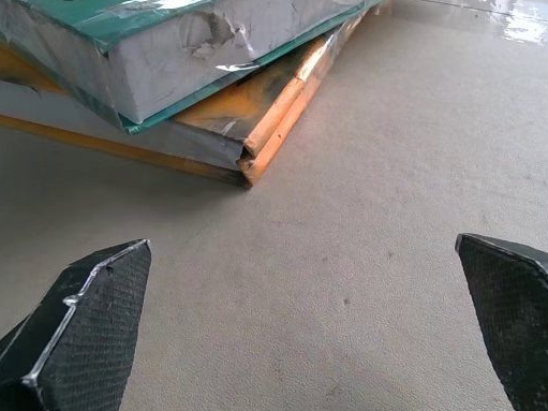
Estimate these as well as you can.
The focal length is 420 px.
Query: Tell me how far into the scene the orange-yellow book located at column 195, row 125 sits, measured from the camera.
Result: 15.0 cm.
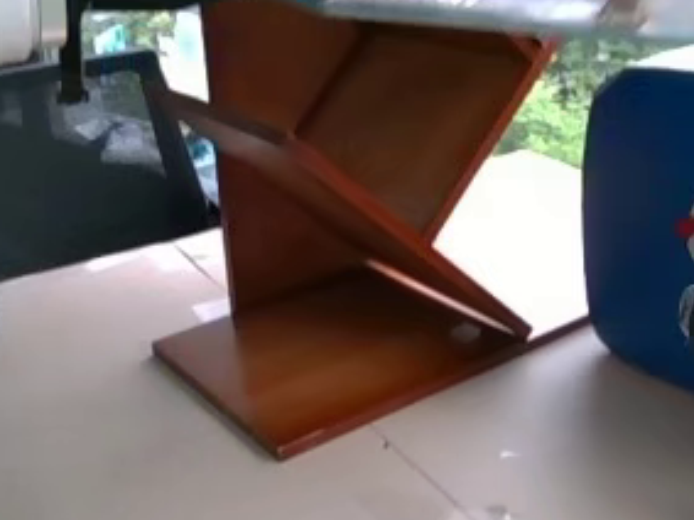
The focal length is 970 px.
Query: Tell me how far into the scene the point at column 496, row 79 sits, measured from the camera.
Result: 49.9 cm.
